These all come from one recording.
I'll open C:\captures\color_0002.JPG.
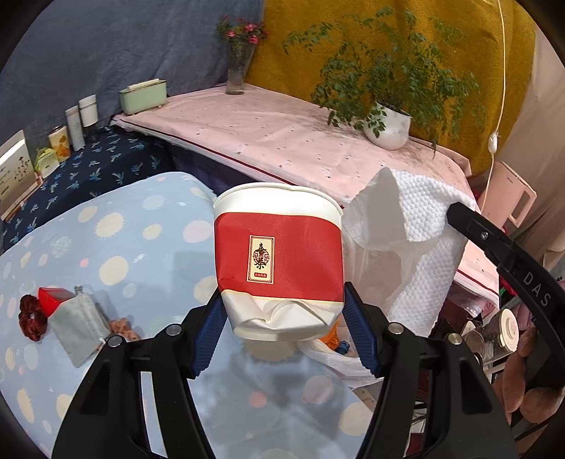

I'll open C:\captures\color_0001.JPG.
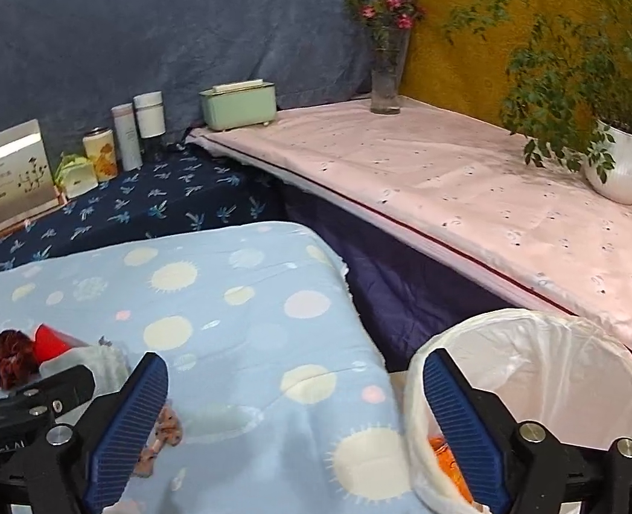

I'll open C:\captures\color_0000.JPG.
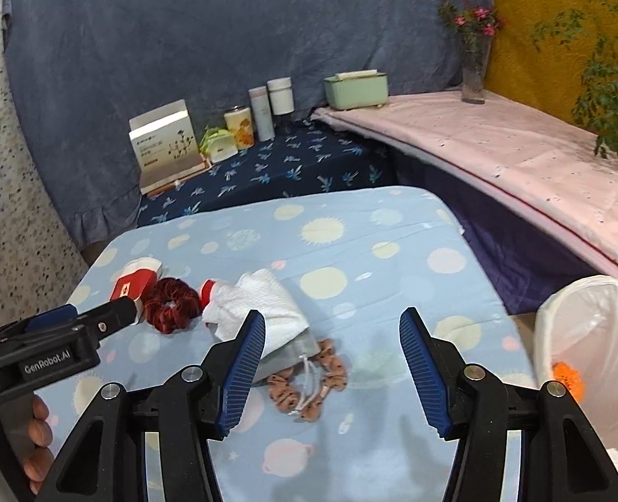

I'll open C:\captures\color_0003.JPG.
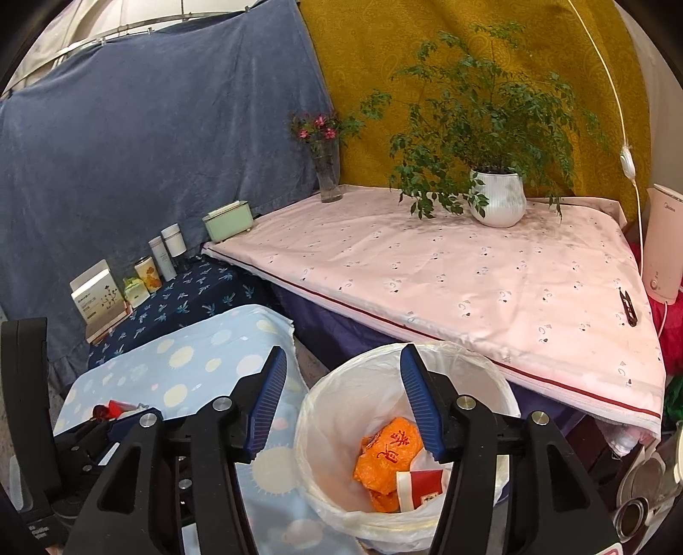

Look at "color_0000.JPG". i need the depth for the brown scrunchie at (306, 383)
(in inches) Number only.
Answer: 9.5
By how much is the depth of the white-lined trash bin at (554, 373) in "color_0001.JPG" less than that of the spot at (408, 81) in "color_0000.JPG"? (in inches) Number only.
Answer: 25.6
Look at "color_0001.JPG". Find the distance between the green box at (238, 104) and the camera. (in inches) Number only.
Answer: 35.9
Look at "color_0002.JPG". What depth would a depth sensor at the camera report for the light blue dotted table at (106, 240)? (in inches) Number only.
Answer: 10.9
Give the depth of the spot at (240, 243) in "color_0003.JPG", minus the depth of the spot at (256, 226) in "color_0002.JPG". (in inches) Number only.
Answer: 28.9
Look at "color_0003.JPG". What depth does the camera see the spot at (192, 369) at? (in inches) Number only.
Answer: 16.1
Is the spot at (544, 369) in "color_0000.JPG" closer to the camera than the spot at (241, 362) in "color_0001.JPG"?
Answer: Yes
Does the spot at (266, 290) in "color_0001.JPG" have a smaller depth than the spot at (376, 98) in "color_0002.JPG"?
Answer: Yes
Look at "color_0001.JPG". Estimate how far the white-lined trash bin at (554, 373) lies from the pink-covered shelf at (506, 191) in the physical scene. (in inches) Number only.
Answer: 12.9
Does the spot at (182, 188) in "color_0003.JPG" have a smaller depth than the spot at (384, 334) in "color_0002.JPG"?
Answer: No
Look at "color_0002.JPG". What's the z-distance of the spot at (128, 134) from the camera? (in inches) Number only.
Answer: 25.1
